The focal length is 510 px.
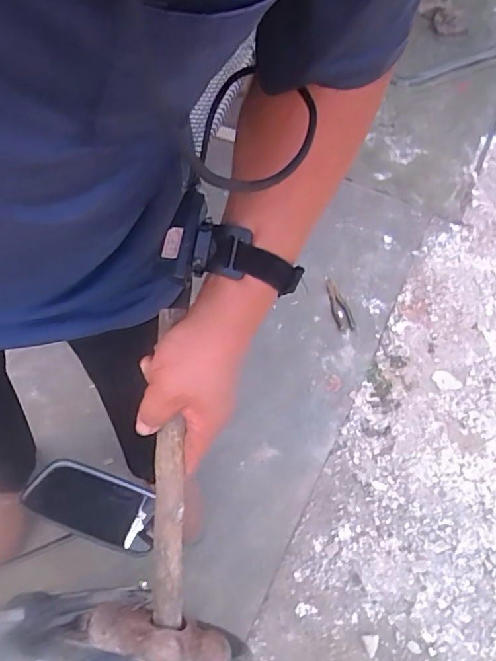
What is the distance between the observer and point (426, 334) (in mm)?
1352

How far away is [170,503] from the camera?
41.6 cm

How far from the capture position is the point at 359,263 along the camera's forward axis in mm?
1454

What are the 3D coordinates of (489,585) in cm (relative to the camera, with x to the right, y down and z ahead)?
(48.3, 51.3, 100.5)

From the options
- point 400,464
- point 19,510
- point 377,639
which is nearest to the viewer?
point 377,639

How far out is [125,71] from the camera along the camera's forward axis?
0.737 feet

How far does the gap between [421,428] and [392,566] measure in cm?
32.6

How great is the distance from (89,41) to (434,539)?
3.625ft

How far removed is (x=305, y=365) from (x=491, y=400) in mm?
447

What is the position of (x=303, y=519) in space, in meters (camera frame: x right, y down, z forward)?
(0.119, 0.405, 1.071)

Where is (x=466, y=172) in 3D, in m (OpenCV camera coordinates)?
(0.699, -0.501, 1.720)

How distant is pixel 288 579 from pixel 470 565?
14.64 inches

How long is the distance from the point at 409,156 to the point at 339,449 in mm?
1050

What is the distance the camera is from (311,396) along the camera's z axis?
1.23m

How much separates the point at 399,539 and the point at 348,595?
0.16 m

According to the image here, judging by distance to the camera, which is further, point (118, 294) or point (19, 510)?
point (19, 510)

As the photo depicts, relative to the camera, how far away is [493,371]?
1.28 m

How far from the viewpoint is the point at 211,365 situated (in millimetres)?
375

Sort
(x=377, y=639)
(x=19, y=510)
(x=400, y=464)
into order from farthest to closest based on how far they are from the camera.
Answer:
(x=400, y=464) > (x=19, y=510) > (x=377, y=639)

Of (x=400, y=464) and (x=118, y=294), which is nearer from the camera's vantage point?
(x=118, y=294)

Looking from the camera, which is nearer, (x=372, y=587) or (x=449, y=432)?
(x=372, y=587)

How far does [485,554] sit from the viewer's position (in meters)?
1.04

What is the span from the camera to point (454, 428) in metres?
1.19
